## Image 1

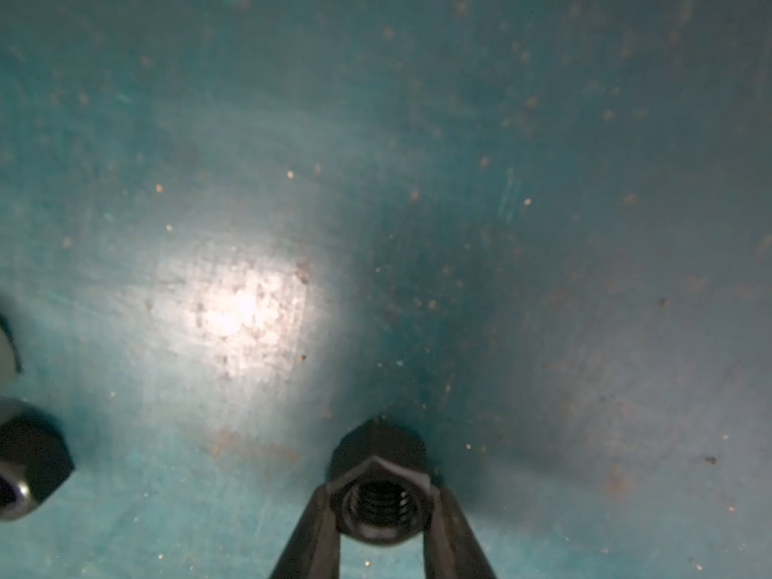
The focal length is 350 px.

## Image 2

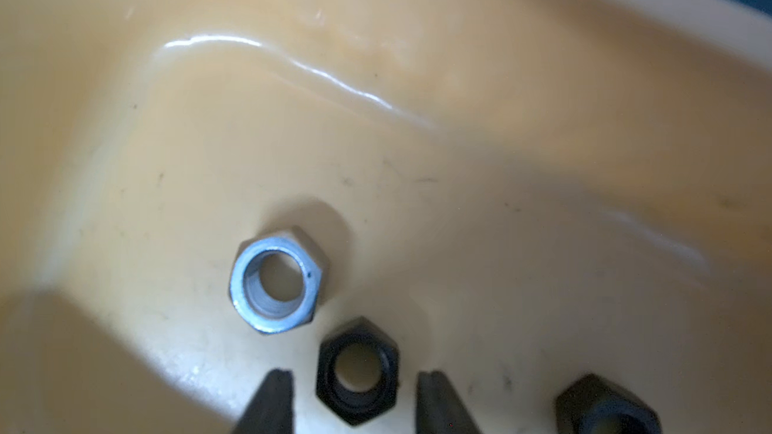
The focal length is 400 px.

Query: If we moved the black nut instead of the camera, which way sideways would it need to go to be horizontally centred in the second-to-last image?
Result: right
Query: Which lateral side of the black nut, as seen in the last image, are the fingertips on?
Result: left
